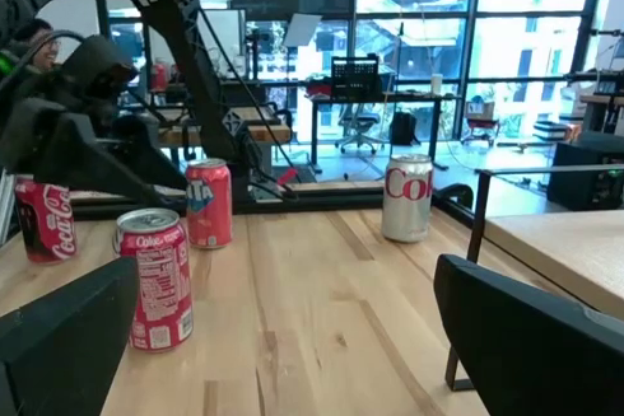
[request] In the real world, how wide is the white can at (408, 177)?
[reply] 65 millimetres
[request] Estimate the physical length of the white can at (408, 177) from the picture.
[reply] 129 millimetres
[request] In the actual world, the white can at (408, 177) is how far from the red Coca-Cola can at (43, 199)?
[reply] 521 millimetres
